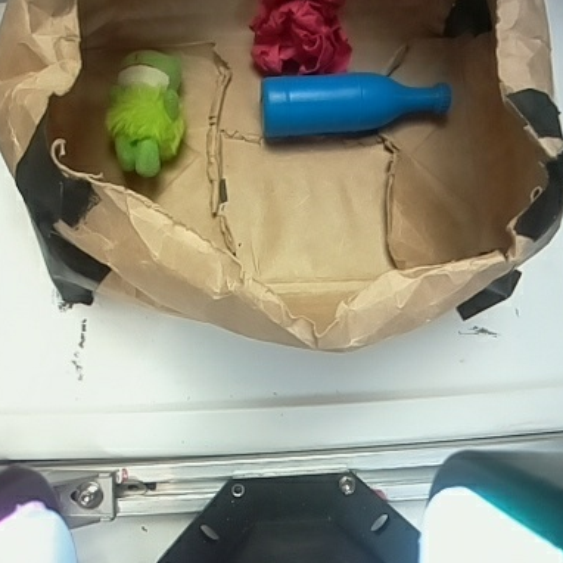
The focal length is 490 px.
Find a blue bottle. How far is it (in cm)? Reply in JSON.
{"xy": [348, 103], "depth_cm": 27.1}
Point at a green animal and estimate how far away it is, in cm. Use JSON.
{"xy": [146, 111], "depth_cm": 26.7}
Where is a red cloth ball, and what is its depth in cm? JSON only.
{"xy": [299, 25], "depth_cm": 26.8}
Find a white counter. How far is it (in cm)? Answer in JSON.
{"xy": [282, 394], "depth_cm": 28.6}
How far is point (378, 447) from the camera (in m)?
0.285
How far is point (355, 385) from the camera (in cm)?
28.5
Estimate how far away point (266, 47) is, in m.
0.290
